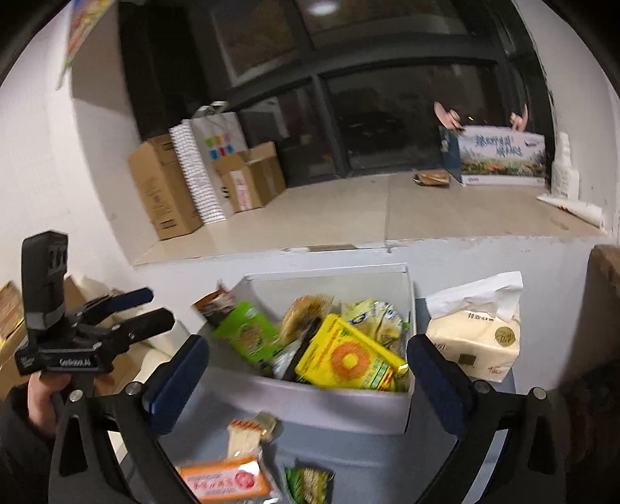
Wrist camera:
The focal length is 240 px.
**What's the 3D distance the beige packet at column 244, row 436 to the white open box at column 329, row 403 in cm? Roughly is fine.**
Approx. 14 cm.

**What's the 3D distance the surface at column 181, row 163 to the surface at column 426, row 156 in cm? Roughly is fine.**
Approx. 89 cm.

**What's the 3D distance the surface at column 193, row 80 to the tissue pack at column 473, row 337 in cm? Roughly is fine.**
Approx. 149 cm.

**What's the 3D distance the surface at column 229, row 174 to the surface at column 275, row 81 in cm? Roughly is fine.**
Approx. 42 cm.

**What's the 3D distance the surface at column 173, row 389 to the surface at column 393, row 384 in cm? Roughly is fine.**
Approx. 24 cm.

